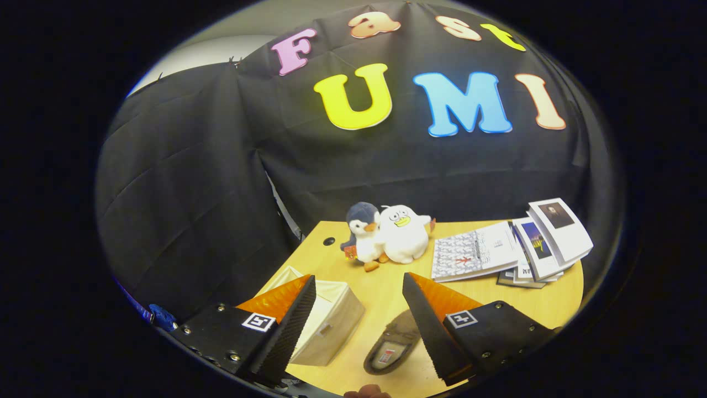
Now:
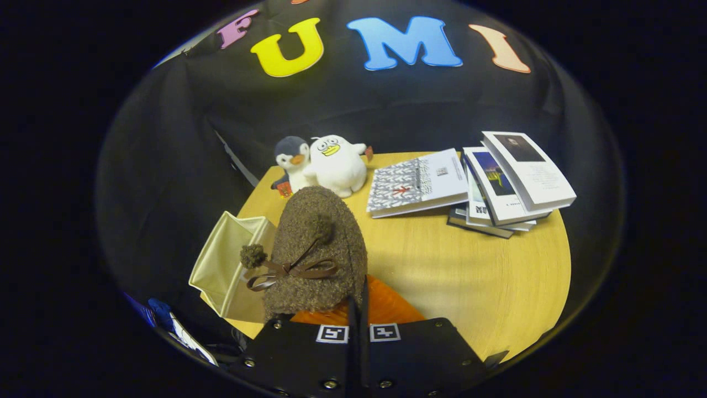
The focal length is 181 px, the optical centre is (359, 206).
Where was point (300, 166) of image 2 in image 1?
[371, 233]
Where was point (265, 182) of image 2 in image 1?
[317, 235]
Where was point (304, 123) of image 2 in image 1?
[364, 184]
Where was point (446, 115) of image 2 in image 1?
[493, 184]
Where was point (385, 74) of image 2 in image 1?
[446, 141]
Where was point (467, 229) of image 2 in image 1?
[512, 286]
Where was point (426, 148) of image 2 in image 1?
[478, 218]
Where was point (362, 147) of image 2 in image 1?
[428, 219]
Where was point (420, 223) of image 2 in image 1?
[474, 284]
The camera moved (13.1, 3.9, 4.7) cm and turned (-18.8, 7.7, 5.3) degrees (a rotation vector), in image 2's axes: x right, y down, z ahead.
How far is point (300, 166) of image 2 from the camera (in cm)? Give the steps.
Match in image 1: (371, 233)
Lens distortion: too large to triangulate
Estimated depth ≈ 47.3 cm
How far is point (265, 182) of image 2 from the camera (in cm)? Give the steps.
Match in image 1: (317, 235)
Lens distortion: too large to triangulate
Estimated depth ≈ 77.9 cm
